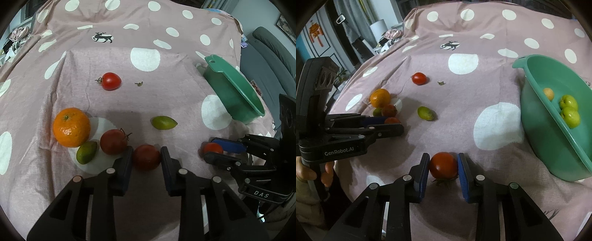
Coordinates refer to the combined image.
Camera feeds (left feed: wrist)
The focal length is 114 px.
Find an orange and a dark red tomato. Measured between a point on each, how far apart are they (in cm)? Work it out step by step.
Orange: pixel (71, 127), depth ≈ 8.7 cm
Dark red tomato: pixel (146, 157), depth ≈ 10.4 cm
Offset across the image ≈ 7.4 cm
Depth offset = 10.4 - 8.7 = 1.7 cm
Straight-line distance = √(offset across the image² + depth offset²) = √(7.4² + 1.7²) = 7.6 cm
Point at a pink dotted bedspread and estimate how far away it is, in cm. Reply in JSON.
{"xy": [166, 96], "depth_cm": 18.7}
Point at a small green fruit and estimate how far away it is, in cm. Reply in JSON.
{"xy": [86, 152], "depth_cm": 9.9}
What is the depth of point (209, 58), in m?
0.19
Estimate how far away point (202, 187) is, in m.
0.06
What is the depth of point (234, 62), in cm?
47.8
